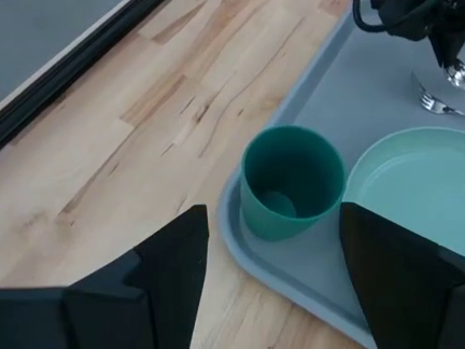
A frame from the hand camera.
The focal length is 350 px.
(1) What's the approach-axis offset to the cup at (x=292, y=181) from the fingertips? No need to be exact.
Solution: 21 centimeters.
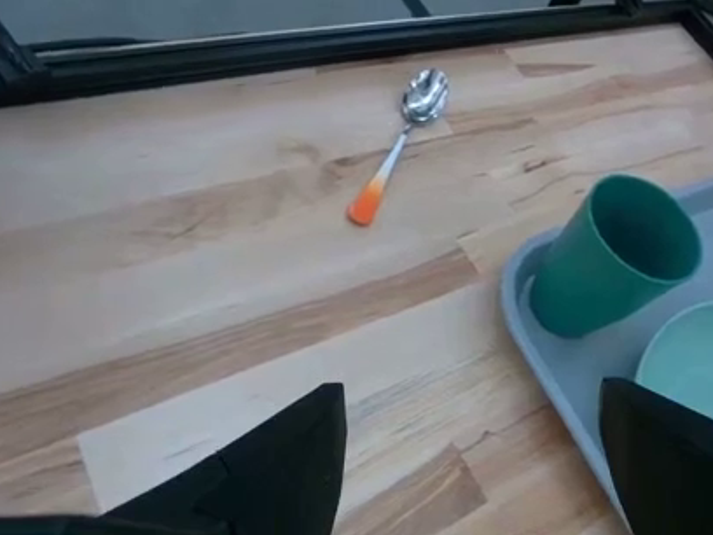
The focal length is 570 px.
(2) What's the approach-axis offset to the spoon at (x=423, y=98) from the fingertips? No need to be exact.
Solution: 40 centimeters.
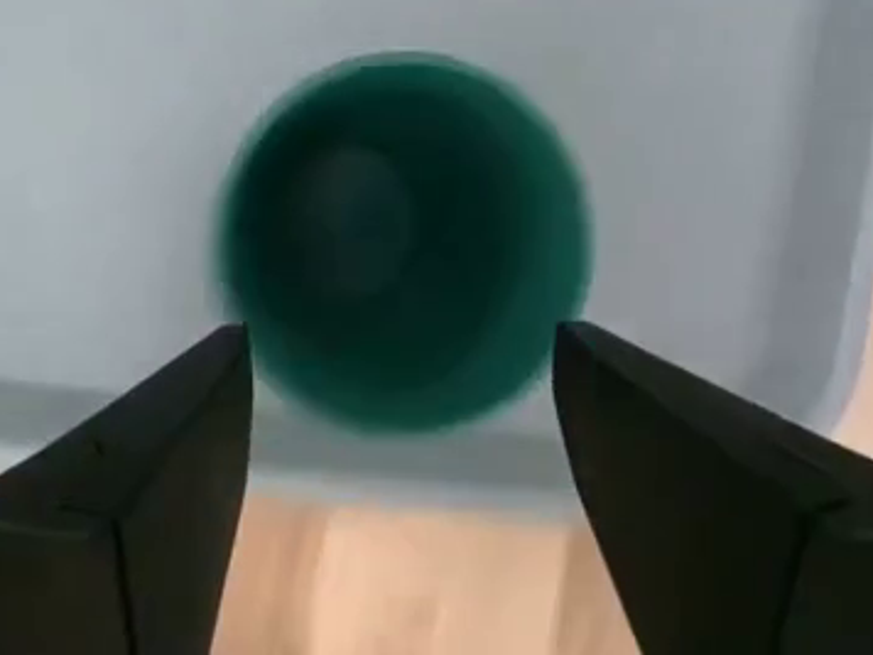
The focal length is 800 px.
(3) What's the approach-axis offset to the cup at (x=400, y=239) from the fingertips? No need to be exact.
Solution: 15 centimeters.
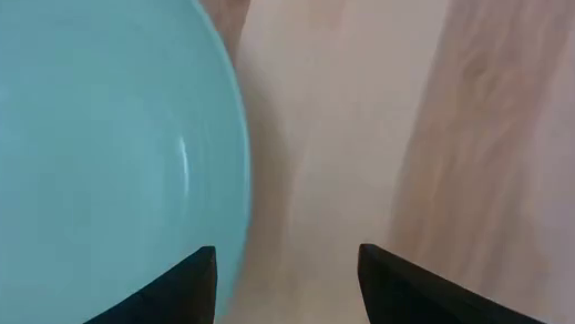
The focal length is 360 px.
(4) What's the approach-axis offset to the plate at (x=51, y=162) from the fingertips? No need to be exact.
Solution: 9 centimeters.
